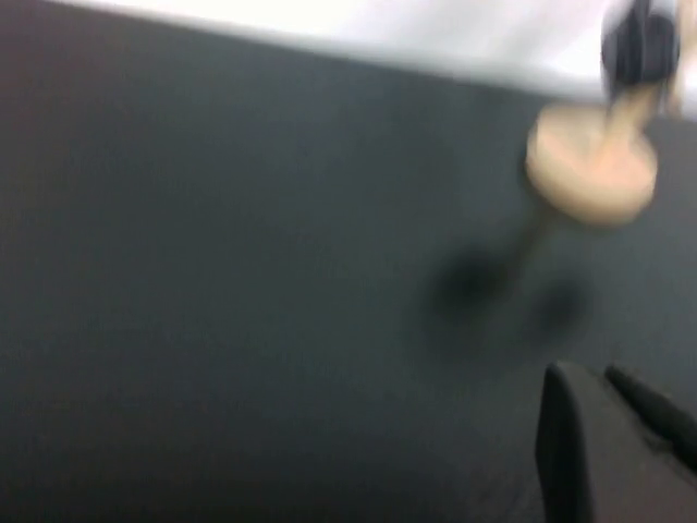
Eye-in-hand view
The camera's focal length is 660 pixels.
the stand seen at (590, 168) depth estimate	0.611 metres
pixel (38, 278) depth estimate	0.399 metres
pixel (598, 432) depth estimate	0.092 metres
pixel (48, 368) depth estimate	0.365 metres
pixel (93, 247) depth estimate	0.422 metres
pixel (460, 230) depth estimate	0.504 metres
